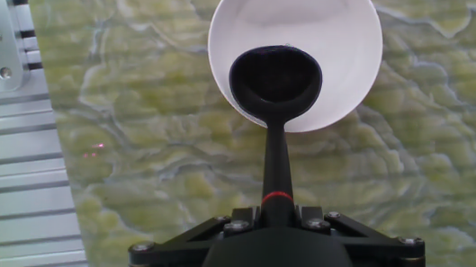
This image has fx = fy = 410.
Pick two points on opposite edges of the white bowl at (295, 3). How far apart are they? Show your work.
Real size ≈ 18.2 cm
Edges: (208, 45), (381, 45)
Size in pixels = 381 - 208 = 173 px
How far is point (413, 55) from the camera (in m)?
0.51
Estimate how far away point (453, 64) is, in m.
0.51
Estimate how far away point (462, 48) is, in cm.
50.7
